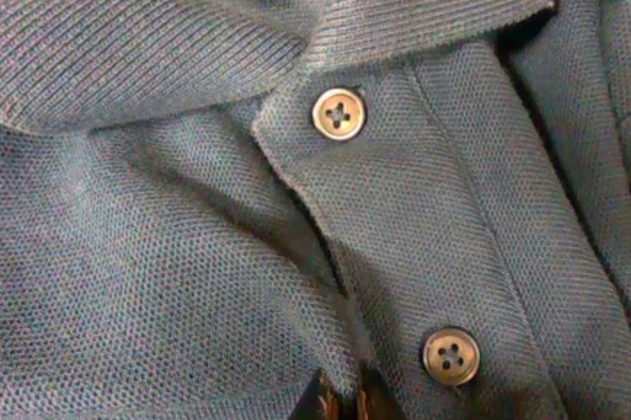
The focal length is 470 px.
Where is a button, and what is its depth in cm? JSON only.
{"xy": [449, 350], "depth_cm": 10.5}
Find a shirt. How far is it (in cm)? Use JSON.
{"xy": [167, 253], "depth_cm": 9.6}
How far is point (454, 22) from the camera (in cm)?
11.4
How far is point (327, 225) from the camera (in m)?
0.109
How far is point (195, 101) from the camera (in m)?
0.105
